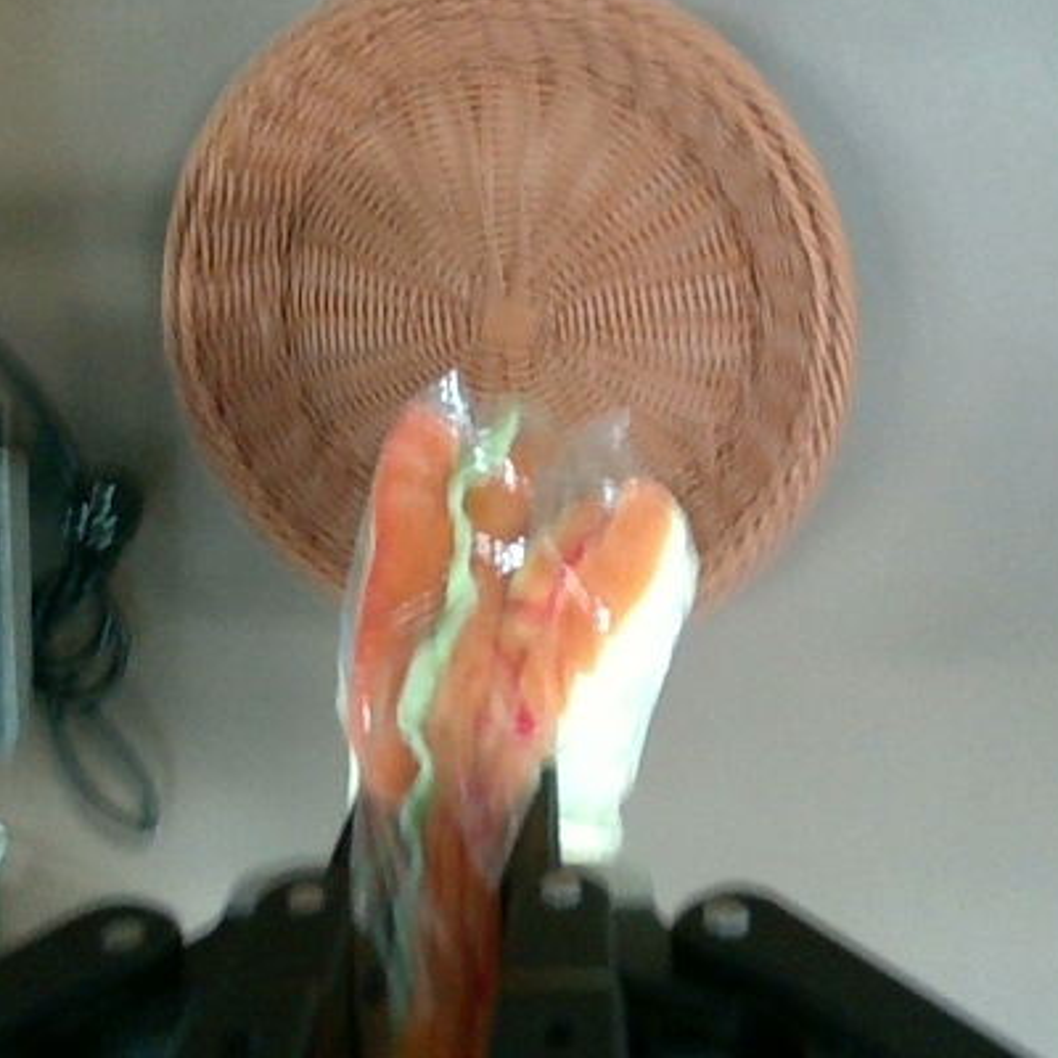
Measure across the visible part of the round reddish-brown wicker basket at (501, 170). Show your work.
True size ≈ 28.7 cm
Edges: (168, 263), (853, 287)
Size in the image = √((853 − 168)² + (287 − 263)²) = 685 px
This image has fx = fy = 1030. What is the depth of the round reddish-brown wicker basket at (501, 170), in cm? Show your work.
Distance = focal length × true size ÷ size in the image = 1030 × 28.7 ÷ 685 = 43.2 cm
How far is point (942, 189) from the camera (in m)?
0.44
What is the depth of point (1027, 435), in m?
0.47
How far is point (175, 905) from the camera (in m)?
0.62
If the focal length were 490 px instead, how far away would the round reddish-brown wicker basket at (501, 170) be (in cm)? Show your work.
Distance = focal length × true size ÷ size in the image = 490 × 28.7 ÷ 685 = 20.5 cm
